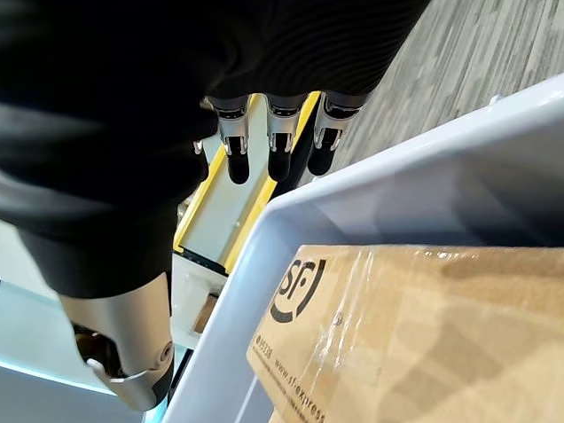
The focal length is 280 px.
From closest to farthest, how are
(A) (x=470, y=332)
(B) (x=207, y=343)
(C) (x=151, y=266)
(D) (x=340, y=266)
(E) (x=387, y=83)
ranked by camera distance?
1. (C) (x=151, y=266)
2. (A) (x=470, y=332)
3. (D) (x=340, y=266)
4. (B) (x=207, y=343)
5. (E) (x=387, y=83)

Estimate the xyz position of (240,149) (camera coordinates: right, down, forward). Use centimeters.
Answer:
(-2.4, -3.5, 16.1)

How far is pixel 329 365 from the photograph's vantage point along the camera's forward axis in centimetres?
12.9

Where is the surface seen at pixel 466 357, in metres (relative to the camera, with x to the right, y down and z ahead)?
(0.054, 0.043, 0.083)

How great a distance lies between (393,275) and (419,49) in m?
1.136

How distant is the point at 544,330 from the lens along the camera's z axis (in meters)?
0.071

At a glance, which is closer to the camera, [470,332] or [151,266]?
[151,266]

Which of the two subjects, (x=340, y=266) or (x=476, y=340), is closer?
(x=476, y=340)

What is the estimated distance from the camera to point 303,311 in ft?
0.569

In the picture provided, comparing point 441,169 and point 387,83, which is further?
point 387,83

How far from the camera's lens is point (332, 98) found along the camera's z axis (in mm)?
123

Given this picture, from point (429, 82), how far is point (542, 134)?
0.937 meters

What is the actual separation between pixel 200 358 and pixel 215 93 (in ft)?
0.760

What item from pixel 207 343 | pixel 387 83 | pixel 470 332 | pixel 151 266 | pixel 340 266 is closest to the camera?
pixel 151 266

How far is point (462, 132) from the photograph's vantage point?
8.0cm

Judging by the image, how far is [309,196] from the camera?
0.575 ft

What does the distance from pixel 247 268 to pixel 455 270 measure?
7.51 inches

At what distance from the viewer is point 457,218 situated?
10.7 cm

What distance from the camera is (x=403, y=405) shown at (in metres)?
0.091

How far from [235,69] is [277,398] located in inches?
6.28

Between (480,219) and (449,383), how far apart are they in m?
0.054

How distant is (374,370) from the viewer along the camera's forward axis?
4.20 inches

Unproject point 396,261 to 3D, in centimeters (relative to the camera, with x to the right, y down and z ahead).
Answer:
(5.1, 2.2, 12.6)
